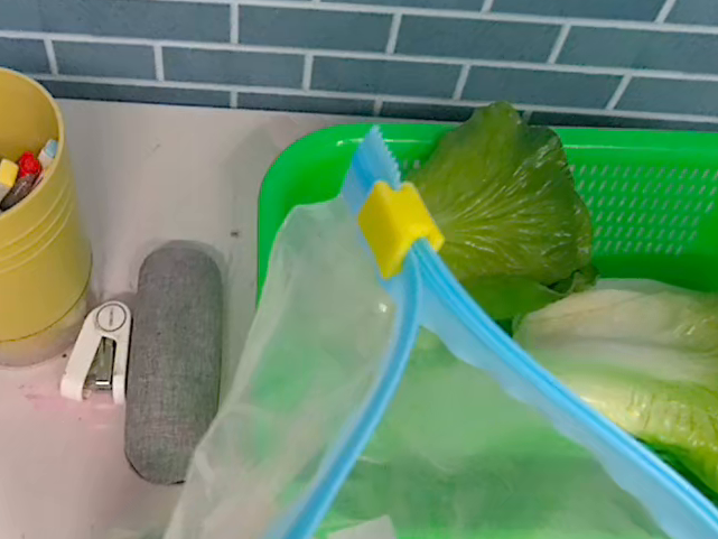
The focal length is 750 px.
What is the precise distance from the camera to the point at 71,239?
42.9 cm

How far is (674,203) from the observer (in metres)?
0.553

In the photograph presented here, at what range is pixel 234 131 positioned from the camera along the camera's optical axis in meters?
0.625

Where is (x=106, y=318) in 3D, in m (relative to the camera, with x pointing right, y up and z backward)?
(-0.173, -0.033, -0.485)

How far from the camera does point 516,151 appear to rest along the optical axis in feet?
1.507

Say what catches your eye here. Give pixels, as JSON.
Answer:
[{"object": "bag", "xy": [322, 342]}]

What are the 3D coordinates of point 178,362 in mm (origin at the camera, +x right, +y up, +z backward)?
(-119, -57, -468)

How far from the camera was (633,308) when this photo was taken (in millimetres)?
469

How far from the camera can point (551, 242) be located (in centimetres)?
45.0

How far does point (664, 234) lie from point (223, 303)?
0.311 metres

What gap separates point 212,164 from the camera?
1.976ft

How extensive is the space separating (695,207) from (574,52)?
0.491 ft

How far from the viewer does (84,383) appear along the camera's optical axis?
46.7 centimetres
